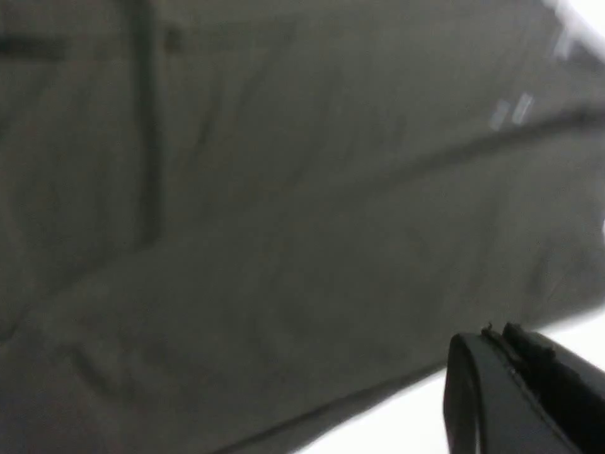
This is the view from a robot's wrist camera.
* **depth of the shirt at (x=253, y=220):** 385 mm
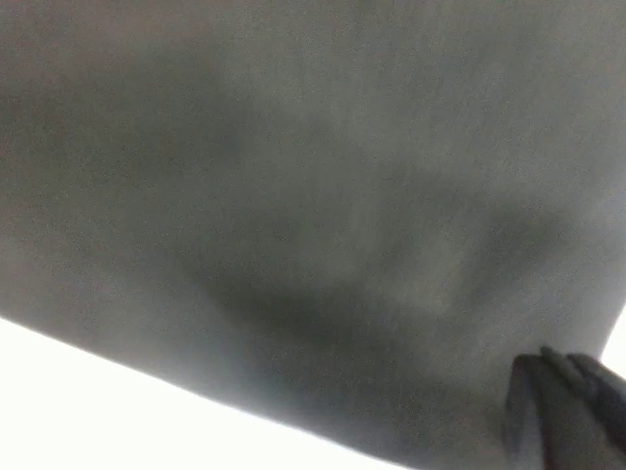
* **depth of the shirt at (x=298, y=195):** 183 mm
